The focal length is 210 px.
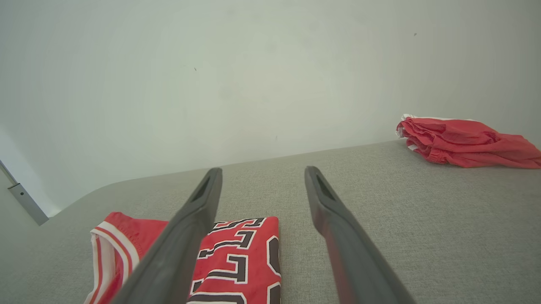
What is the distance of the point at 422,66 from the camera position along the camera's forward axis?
1.668 ft

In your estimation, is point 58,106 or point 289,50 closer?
point 289,50

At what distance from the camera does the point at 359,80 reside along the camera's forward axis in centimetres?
54.5

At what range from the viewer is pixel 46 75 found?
68.5 cm

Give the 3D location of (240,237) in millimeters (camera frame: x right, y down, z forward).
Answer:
(-31, 75, 222)

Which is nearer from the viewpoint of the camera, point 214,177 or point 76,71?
point 214,177

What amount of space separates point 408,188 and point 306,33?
17.81 inches

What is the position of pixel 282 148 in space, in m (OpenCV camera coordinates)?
(0.042, -0.063, 0.663)

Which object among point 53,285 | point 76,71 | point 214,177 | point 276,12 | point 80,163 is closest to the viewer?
point 214,177

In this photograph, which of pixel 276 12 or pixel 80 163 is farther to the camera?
pixel 80 163

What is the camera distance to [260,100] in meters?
0.609

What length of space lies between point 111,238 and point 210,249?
0.138m

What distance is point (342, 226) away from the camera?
2.83 inches

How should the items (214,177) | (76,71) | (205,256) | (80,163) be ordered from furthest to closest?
(80,163) → (76,71) → (205,256) → (214,177)

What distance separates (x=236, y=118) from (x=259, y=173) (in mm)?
288

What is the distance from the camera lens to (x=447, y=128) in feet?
0.955

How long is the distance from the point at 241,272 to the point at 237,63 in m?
0.552

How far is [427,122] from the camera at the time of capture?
34.4 centimetres

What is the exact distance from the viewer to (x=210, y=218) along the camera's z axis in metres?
0.088

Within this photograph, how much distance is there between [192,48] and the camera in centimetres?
57.8

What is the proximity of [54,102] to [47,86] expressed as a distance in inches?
2.32

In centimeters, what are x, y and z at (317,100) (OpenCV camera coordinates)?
(13.8, -19.2, 58.5)

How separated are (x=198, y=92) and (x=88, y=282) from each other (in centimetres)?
53.0
